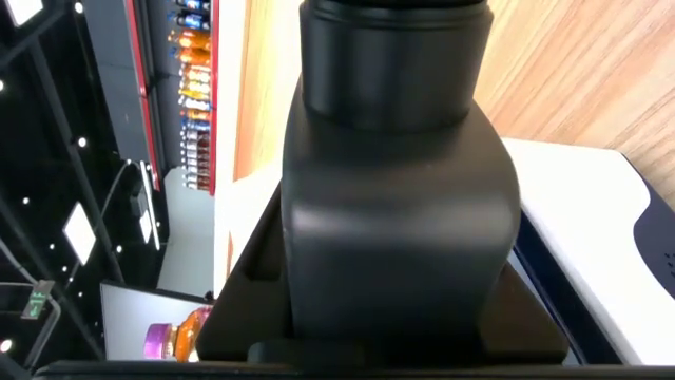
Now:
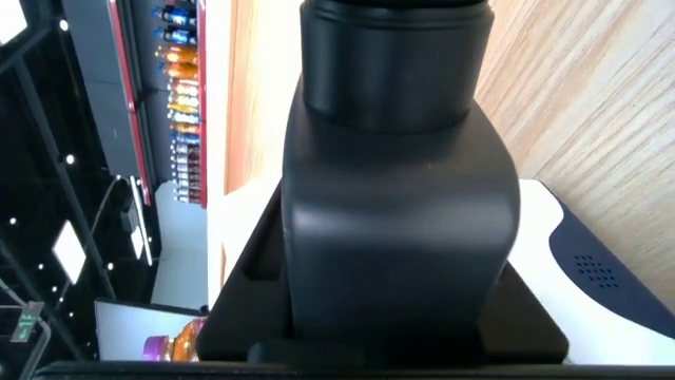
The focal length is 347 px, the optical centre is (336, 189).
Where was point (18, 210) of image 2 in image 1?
[31, 190]
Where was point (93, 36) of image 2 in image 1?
[106, 18]
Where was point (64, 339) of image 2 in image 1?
[73, 318]
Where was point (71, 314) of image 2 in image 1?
[80, 293]
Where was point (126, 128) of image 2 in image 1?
[137, 112]
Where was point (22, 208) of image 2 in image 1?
[35, 188]
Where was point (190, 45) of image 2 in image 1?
[203, 31]
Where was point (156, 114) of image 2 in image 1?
[167, 99]
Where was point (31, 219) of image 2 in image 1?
[43, 199]
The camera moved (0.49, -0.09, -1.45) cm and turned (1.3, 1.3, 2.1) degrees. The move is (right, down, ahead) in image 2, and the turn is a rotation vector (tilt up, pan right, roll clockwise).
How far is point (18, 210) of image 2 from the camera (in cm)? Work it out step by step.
Same point in image 1: (31, 190)
Lens distortion: small
Corrected for the turn = (31, 190) rotated by (-1.3, -1.3, -2.1) degrees = (17, 210)
Parallax in x = 17 - 18 = -1 px, too small to triangulate
Depth by eye ≈ 316.7 cm
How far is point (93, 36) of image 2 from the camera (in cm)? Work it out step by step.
Same point in image 1: (106, 18)
Lens distortion: small
Corrected for the turn = (106, 18) rotated by (-1.3, -1.3, -2.1) degrees = (91, 34)
Parallax in x = 91 - 93 = -2 px, too small to triangulate
Depth by eye ≈ 177.4 cm
